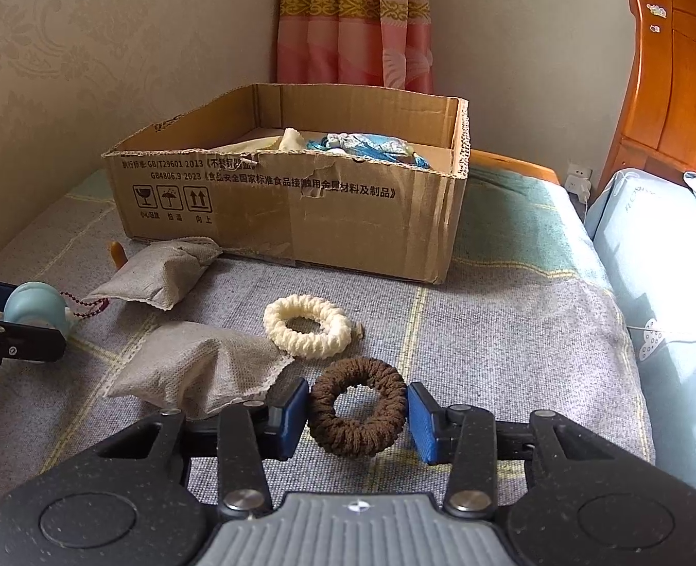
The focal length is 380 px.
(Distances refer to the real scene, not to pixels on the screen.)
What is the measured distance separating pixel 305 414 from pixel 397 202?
0.417 ft

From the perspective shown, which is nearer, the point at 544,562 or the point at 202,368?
the point at 544,562

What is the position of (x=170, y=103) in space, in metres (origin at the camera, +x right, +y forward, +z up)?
(-0.285, 0.521, 0.290)

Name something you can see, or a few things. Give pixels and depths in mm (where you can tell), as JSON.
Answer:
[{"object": "brown hair scrunchie", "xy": [357, 413]}, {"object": "cream scrunchie", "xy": [306, 325]}, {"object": "pink curtain", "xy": [353, 14], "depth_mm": 675}, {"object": "open cardboard box", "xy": [289, 204], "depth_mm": 223}]

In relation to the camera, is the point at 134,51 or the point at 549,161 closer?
the point at 134,51

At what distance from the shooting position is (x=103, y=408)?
0.17 metres

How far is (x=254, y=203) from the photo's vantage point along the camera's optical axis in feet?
0.75

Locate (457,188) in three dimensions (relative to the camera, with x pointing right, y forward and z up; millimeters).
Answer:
(57, 192, 50)

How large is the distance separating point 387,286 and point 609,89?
1182mm

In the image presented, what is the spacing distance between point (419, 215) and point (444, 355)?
0.08 meters

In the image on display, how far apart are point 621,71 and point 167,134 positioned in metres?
1.24

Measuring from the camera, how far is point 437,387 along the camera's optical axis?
0.19m

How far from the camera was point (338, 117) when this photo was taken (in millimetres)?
420

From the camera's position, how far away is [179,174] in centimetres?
22.5

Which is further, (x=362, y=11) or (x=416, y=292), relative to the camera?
(x=362, y=11)

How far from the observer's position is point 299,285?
0.795ft

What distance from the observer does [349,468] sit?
15.2cm

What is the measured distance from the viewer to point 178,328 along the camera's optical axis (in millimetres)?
188
